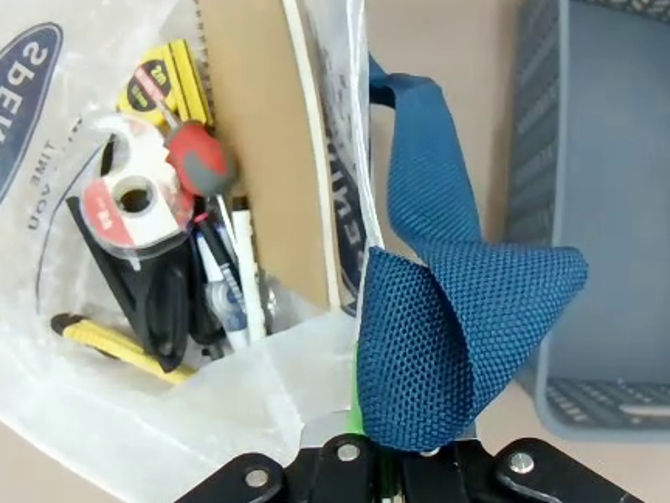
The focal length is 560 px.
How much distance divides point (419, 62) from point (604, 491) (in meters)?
0.343

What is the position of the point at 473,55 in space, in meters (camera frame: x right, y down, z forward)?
(0.100, -0.141, 0.382)

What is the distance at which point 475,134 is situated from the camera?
376 mm

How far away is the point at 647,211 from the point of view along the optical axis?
0.368 meters

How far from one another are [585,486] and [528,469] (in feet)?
0.038

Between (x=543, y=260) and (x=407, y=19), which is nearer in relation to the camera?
(x=543, y=260)

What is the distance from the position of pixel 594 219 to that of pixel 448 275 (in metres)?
0.305

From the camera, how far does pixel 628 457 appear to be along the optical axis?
13.56 inches

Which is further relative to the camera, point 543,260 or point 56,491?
point 56,491

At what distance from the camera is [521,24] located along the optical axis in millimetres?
350

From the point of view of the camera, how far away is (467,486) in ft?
0.333

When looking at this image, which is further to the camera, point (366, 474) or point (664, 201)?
point (664, 201)

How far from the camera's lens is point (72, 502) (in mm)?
358

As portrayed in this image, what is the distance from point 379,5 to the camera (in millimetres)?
385

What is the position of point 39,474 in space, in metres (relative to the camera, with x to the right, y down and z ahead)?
(-0.221, 0.166, 0.360)

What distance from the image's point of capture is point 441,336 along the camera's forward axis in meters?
0.111

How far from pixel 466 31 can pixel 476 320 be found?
33.4 centimetres

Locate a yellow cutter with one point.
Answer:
(117,345)
